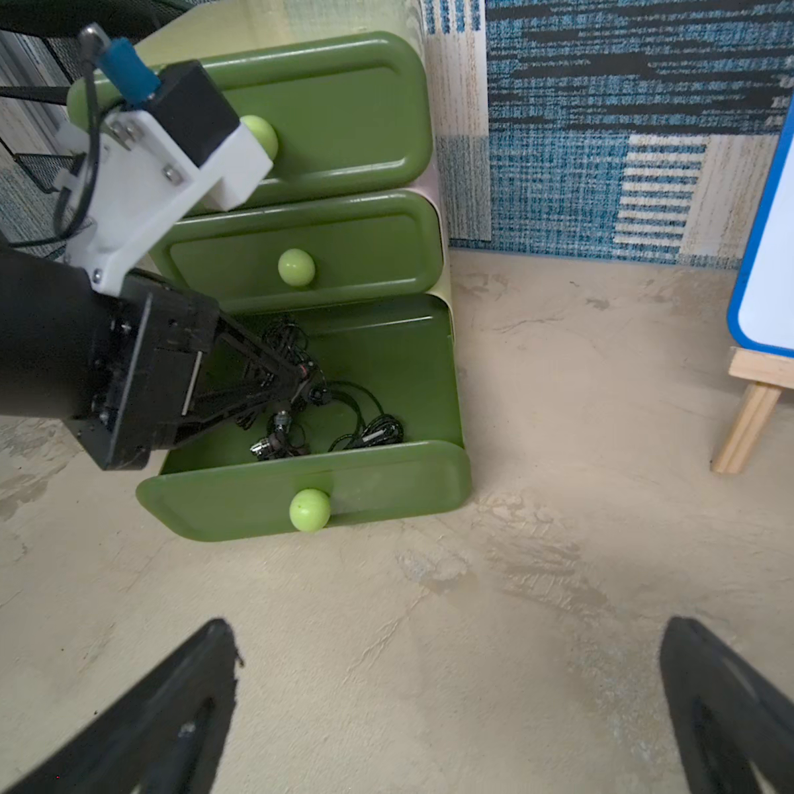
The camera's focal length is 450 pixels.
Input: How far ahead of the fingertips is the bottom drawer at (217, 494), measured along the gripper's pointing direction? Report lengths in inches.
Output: 6.0 in from the fingertips.
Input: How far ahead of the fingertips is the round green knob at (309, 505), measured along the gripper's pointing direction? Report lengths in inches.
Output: 5.9 in from the fingertips.
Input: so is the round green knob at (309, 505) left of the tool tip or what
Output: yes
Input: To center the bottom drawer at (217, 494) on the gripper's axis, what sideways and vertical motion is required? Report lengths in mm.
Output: The sideways and vertical offset from the gripper's axis to the bottom drawer at (217, 494) is 143 mm to the left and 84 mm down.
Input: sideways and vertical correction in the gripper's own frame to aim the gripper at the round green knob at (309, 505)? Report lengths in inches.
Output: Go 3.4 in to the left and 3.5 in down.
